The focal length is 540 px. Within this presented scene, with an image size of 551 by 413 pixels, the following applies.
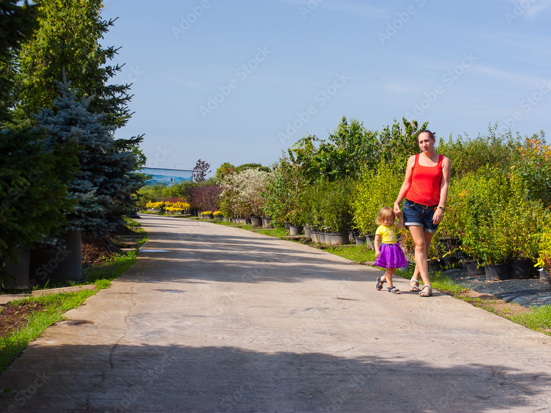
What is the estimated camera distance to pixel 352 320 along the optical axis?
549cm

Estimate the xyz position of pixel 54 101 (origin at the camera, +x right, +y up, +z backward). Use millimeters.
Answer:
(-3445, 1630, -8306)

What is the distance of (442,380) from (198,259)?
8317 millimetres

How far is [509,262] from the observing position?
8141mm

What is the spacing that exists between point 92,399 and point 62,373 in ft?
1.67

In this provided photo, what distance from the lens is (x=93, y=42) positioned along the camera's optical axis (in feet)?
43.0

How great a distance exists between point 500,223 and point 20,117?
404 inches

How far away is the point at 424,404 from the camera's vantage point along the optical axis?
3.22 metres

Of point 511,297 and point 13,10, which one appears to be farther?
point 511,297

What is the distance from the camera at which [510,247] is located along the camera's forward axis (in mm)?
7964

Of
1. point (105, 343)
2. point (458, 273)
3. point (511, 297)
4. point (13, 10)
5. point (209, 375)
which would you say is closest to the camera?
point (13, 10)

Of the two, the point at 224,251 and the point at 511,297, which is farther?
the point at 224,251

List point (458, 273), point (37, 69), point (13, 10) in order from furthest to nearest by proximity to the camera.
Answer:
point (37, 69) → point (458, 273) → point (13, 10)

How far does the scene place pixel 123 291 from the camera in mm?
6804

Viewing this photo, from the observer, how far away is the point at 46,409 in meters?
2.94

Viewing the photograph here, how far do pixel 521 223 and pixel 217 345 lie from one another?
5.55 m

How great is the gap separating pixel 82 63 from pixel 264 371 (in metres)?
11.1

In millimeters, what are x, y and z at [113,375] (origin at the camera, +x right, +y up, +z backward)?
(-1071, -1116, -3522)

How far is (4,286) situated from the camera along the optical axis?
9.98 feet

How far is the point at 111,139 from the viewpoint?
8.63 metres

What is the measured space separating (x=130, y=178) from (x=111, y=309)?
400cm

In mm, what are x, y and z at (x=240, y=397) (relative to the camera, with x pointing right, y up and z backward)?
(-211, -1164, -3252)
